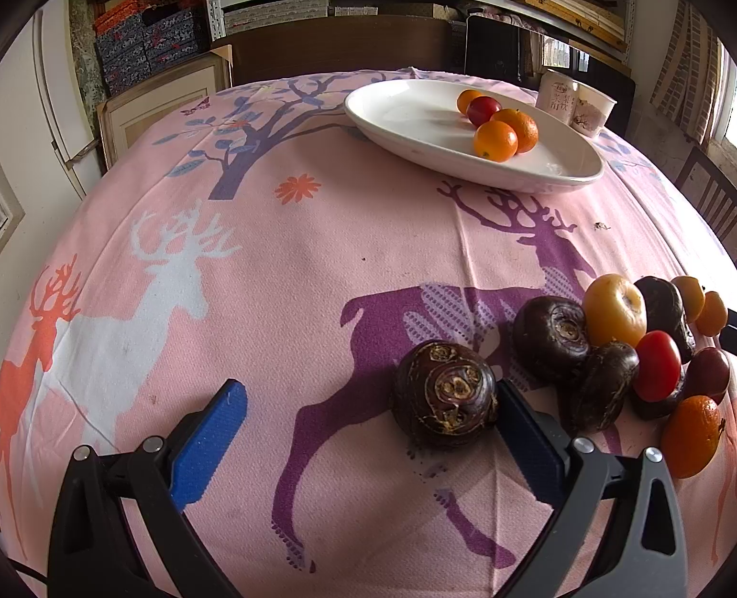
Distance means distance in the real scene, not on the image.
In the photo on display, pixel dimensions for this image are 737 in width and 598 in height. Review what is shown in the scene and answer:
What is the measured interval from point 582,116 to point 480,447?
1.668 ft

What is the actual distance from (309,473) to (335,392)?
0.115 ft

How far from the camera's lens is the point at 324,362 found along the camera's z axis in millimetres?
122

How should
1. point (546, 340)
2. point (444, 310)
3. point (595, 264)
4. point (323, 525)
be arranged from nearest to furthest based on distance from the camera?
point (323, 525) < point (546, 340) < point (444, 310) < point (595, 264)

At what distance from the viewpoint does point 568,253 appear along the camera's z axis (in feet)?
0.526

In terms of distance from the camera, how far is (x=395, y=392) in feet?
0.344

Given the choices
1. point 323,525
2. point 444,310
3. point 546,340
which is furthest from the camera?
point 444,310

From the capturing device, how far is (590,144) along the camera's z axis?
21.1cm

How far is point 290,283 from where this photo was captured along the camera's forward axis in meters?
0.146

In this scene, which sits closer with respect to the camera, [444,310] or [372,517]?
[372,517]

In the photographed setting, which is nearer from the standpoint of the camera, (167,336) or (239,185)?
(167,336)

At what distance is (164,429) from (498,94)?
0.460 metres

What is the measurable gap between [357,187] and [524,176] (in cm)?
11.2

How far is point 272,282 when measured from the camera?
0.147 metres

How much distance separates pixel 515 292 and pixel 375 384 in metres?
0.089

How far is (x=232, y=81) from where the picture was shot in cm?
76.5

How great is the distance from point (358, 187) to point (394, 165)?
4.2 cm

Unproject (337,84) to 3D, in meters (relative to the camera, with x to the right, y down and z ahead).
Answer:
(-0.048, -0.338, 0.372)

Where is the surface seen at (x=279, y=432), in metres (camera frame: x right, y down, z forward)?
(-0.035, 0.053, 0.103)

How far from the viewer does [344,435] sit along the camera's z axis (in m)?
0.104

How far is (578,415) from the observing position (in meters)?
0.087

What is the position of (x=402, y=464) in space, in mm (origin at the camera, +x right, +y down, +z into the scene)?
(13, 62, 97)
